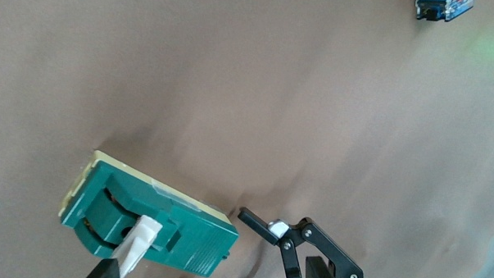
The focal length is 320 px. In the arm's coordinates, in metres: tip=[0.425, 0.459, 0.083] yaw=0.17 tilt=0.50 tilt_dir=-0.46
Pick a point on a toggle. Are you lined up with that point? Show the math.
Toggle: pixel (138, 248)
Where the gripper would land: (181, 204)
Gap right in the image: about -0.034 m
Gap up in the image: about 0.006 m (measured in the arm's xy plane; from this camera angle, the point appears below the landing spot)
Image right, in the arm's axes = (cos(yaw), sin(yaw)) = (cos(0.17), sin(0.17)) = (0.986, 0.169)
Image up, in the arm's axes = (-sin(yaw), cos(yaw)) = (-0.169, 0.986)
Move = gap right * image right + gap up * image up = -0.034 * (0.986, 0.169) + 0.006 * (-0.169, 0.986) = (-0.035, 0.000) m
Goal = tip + move = (0.425, 0.459) + (-0.035, 0.000) = (0.390, 0.459) m
Length of the move = sqrt((-0.035)^2 + 0.000^2) = 0.035 m
Lined up (within 0.02 m)? 0.035 >= 0.02, so no
